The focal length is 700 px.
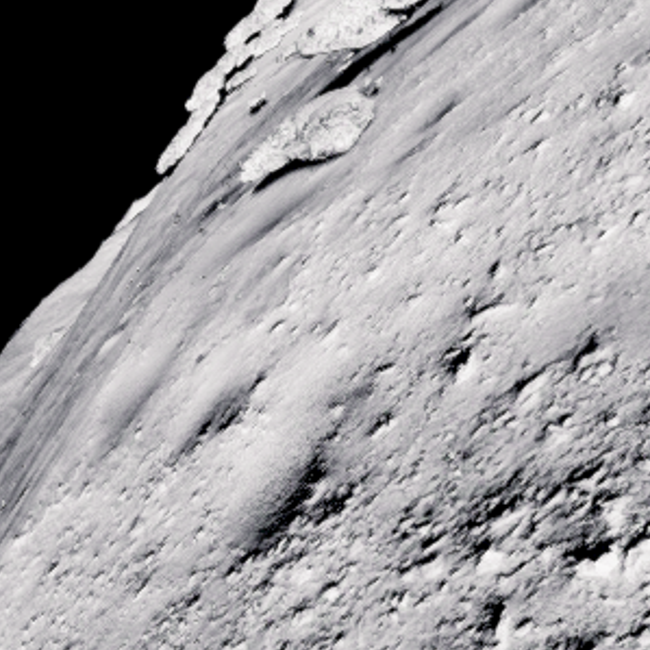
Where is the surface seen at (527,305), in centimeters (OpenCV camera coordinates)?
(70, -5, 258)

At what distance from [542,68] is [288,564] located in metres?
2.88

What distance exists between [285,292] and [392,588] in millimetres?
2378

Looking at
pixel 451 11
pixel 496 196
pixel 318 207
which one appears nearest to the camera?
pixel 496 196

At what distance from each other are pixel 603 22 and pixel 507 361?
7.36ft

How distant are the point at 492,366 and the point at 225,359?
1983 mm

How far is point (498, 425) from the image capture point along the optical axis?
7.26 feet

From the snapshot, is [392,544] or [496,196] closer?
[392,544]

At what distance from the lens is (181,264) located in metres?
9.42

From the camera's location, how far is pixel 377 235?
3.77 meters

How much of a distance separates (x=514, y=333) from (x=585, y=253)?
37 cm

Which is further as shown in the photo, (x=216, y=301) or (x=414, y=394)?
(x=216, y=301)

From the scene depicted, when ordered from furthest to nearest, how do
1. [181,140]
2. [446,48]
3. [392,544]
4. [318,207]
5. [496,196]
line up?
[181,140] > [446,48] > [318,207] > [496,196] > [392,544]

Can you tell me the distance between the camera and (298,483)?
9.10ft

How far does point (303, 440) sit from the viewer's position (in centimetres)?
296

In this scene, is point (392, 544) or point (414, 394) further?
point (414, 394)

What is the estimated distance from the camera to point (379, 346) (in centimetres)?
305

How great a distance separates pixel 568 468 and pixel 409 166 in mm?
2537

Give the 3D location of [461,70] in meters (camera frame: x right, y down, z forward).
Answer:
(0.87, -1.63, 4.96)

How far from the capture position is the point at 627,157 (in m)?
2.77

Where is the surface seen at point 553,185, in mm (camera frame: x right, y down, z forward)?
(891, -529, 2974)

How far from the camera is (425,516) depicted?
2112mm

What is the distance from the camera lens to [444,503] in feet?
6.89
